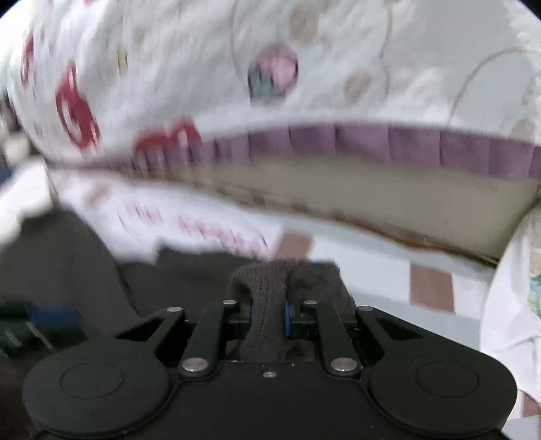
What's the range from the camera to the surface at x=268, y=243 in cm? About 33.3 cm.
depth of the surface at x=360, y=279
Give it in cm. About 28.8 cm.
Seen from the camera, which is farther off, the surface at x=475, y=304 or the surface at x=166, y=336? The surface at x=475, y=304.
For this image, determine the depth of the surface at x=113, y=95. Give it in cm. About 36.0 cm.
